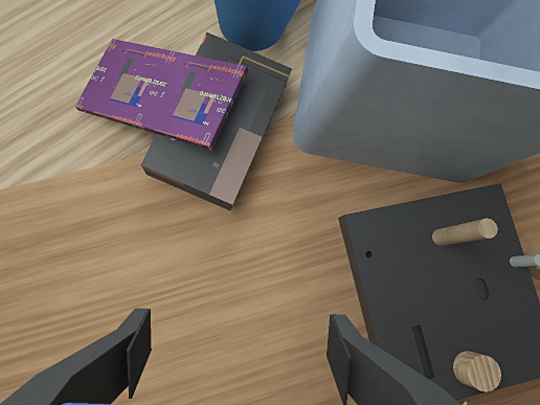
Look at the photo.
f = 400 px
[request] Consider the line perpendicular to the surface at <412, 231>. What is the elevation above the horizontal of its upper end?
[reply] ~90 deg
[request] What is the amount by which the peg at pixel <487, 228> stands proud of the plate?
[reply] ~5 centimetres
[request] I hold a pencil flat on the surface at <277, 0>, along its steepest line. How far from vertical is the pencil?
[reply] ~8 deg
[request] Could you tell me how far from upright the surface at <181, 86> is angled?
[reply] ~69 deg
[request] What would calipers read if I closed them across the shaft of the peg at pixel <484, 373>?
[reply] ~2 centimetres
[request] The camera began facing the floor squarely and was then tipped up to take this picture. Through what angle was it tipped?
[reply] ~14 deg
